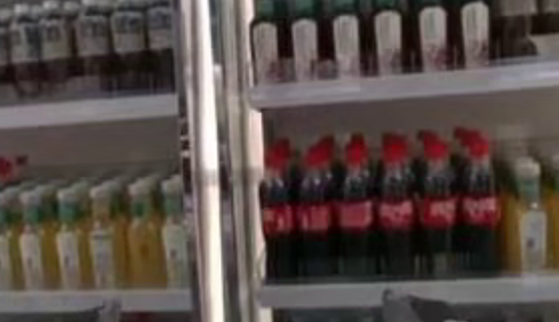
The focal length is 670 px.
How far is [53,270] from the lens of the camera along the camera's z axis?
4.143 ft

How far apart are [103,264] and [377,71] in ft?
2.03

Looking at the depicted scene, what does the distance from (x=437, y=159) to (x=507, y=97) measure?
0.40 meters

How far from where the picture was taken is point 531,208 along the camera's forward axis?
3.726 ft

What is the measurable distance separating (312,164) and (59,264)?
1.723ft

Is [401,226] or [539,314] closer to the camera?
[401,226]

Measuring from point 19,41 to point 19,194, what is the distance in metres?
0.31

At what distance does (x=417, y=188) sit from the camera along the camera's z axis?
1.18 m

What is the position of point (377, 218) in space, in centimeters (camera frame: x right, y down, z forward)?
(16.9, 10.1, 118.9)

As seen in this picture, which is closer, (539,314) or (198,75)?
(198,75)

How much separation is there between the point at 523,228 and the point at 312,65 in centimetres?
45.5

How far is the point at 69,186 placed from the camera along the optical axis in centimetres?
133.4

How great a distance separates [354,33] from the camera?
119.2 centimetres

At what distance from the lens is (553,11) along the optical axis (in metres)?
1.16

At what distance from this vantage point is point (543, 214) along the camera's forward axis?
113.7 centimetres

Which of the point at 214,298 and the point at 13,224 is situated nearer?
the point at 214,298

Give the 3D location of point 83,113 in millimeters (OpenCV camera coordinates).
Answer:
(-366, -88, 1221)

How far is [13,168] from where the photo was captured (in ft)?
4.86

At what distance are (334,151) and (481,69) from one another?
0.35 meters

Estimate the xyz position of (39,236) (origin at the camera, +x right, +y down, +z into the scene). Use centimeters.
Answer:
(-46.6, 14.6, 126.0)

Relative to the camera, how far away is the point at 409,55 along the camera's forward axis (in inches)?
47.48
